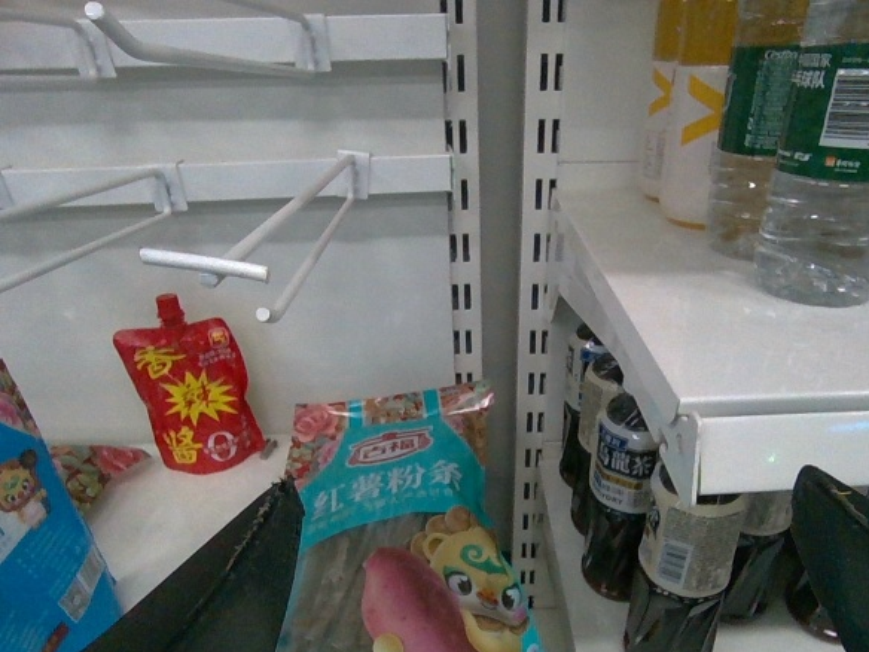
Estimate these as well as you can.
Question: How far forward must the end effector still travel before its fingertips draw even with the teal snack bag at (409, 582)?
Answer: 0.192 m

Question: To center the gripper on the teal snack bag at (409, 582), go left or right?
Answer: Left

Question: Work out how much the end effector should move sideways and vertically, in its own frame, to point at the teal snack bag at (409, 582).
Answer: 0.061 m to the left, 0.247 m down

